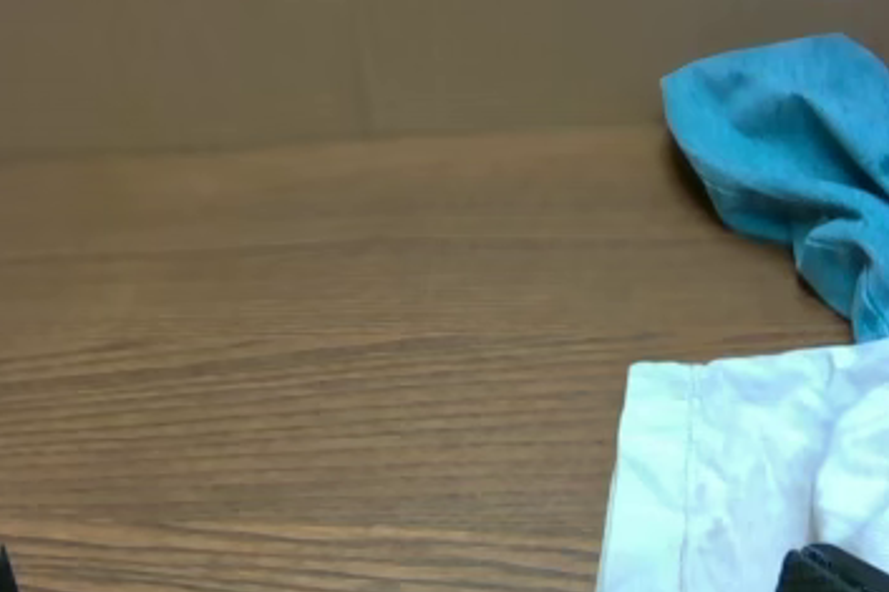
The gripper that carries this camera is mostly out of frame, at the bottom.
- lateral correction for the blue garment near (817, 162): right
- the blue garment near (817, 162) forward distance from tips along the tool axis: 35.3 cm
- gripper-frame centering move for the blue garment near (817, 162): right by 22.5 cm, down by 4.9 cm
